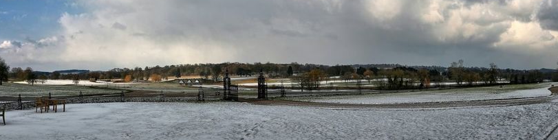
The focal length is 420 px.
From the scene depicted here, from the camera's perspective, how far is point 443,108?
1265 inches

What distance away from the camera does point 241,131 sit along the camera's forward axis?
19882mm

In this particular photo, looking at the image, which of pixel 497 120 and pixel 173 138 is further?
pixel 497 120

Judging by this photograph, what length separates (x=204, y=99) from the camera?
4943 centimetres

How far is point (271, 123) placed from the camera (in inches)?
891

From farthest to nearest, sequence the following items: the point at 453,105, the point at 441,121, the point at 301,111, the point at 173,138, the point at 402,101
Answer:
1. the point at 402,101
2. the point at 453,105
3. the point at 301,111
4. the point at 441,121
5. the point at 173,138

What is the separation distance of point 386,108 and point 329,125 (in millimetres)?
12473

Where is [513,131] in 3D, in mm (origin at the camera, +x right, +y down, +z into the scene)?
(10822, 2846, 19913)

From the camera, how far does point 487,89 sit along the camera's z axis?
246 ft

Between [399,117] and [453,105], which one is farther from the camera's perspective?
[453,105]

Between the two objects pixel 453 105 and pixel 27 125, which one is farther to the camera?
pixel 453 105

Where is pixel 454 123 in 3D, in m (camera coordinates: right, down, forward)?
(9.26, 2.82, 22.63)

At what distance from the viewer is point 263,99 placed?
170 ft

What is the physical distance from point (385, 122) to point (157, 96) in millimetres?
42756

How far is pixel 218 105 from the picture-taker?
3741 cm

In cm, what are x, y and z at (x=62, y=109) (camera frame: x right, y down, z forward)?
(-1638, 300, 3075)

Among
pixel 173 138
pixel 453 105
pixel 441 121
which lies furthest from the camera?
pixel 453 105

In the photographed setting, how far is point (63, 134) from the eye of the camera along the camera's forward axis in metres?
17.9

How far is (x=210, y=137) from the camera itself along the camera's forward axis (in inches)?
714

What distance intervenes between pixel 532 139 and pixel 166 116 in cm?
1959

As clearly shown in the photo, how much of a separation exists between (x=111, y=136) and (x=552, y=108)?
1086 inches

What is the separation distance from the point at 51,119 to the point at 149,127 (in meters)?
7.34

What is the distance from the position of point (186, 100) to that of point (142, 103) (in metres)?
8.65
